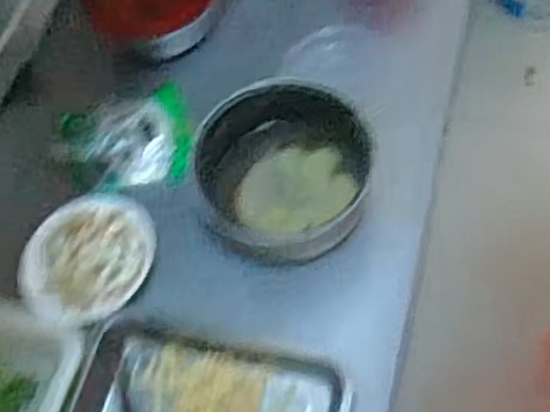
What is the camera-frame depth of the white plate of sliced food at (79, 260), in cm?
81.9
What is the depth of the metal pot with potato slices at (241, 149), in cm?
86.4
